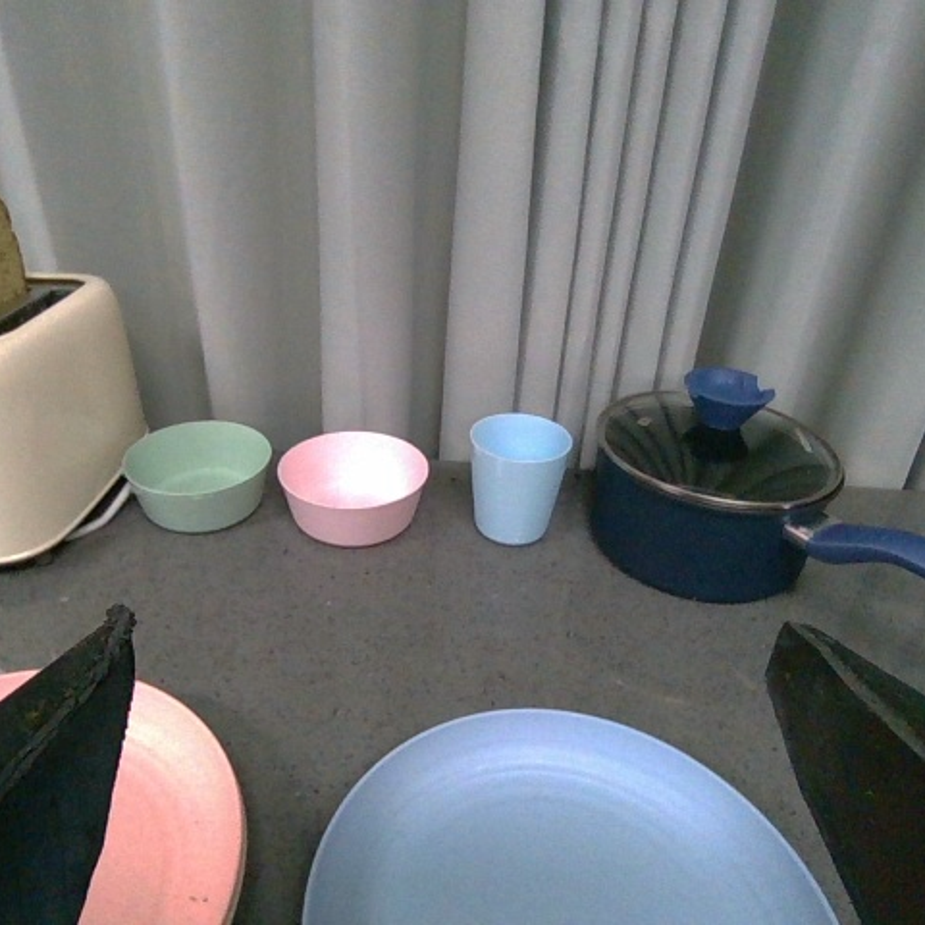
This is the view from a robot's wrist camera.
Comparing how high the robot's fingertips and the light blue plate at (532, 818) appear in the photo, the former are higher.
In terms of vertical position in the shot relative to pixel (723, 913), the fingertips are further up.
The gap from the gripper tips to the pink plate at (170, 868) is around 31 cm.
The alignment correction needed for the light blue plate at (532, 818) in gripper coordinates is 7 cm right and 27 cm down.
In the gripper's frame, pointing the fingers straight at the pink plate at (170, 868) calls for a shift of 10 cm left and 26 cm down.
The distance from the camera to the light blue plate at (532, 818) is 38 cm.
